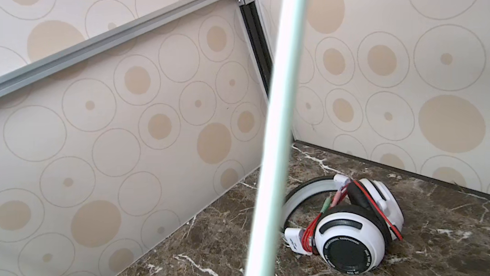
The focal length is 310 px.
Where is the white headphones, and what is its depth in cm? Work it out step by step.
Location: (352, 231)
Opposite edges: (334, 268), (349, 178)
Apparent size = √((349 − 334)² + (268 − 178)²) = 91 px
True size ≈ 13.8 cm
Distance = focal length × true size / apparent size = 310 × 13.8 / 91 = 47.0 cm
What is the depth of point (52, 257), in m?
0.66
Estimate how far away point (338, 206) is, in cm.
46.5
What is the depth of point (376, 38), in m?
0.57
